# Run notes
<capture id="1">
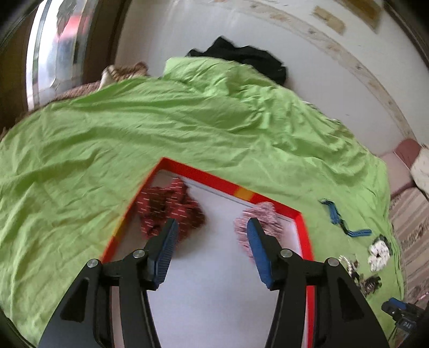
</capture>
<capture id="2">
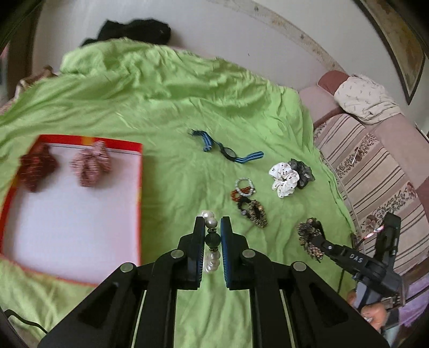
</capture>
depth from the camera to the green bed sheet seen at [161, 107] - 0.443 meters
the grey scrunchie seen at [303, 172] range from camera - 0.448 meters
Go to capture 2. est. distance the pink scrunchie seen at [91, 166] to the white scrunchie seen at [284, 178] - 0.407 meters
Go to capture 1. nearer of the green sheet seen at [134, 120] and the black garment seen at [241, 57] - the green sheet
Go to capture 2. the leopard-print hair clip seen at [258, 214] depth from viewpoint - 0.328 meters
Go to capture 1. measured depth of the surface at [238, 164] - 0.342 meters
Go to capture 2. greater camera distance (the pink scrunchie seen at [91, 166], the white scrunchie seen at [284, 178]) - the white scrunchie
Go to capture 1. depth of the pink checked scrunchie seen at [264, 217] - 0.218 meters
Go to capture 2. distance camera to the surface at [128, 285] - 0.052 meters
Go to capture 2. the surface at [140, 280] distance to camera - 0.061 meters
